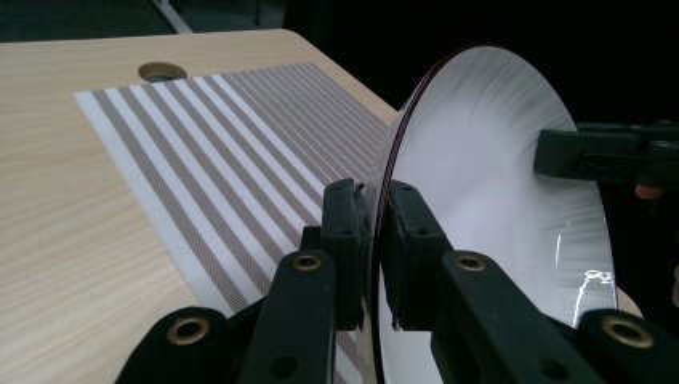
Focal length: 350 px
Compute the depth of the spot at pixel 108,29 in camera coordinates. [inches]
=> 59.3 inches from the camera.
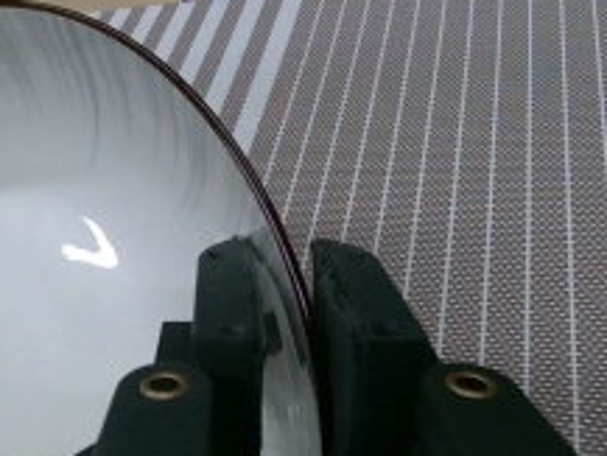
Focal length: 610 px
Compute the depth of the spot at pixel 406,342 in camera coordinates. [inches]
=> 2.9 inches from the camera.
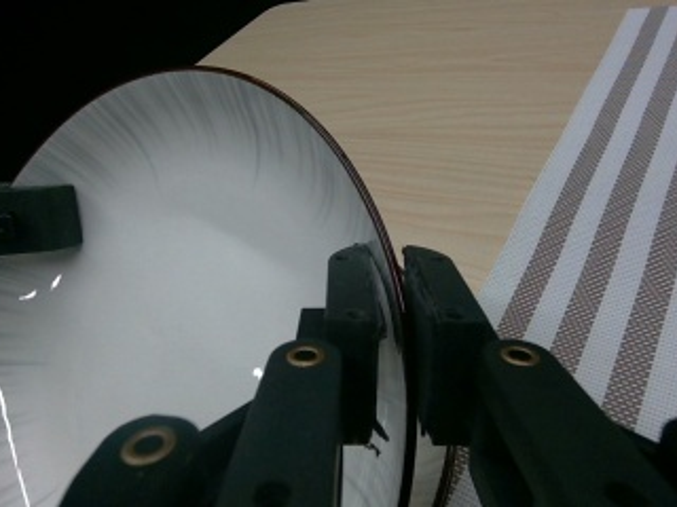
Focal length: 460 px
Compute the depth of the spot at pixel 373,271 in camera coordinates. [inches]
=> 3.7 inches from the camera.
